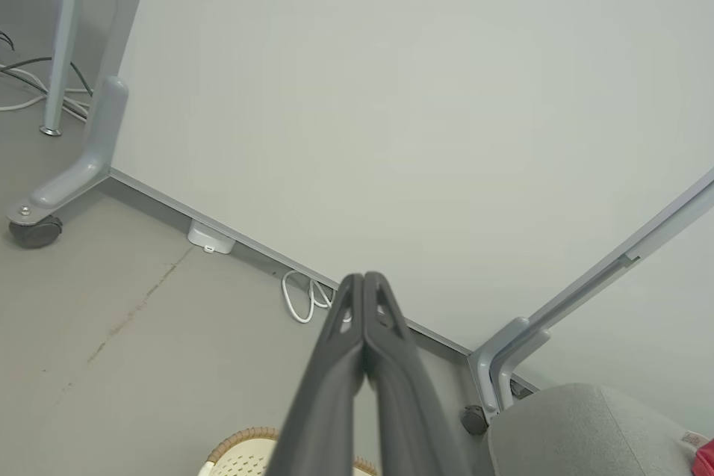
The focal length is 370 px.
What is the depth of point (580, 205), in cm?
72.2
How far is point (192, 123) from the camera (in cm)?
64.1
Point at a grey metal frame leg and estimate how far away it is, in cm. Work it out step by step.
Pixel: (87, 172)
Edge pixels: (34, 223), (126, 100)
Size in pixels = sqrt((126 - 34)^2 + (223 - 100)^2) = 154 px
Physical size ≈ 25.3 cm
Distance from the camera = focal length * physical size / size in pixels = 370 * 25.3 / 154 = 60.8 cm
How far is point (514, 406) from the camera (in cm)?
70.6
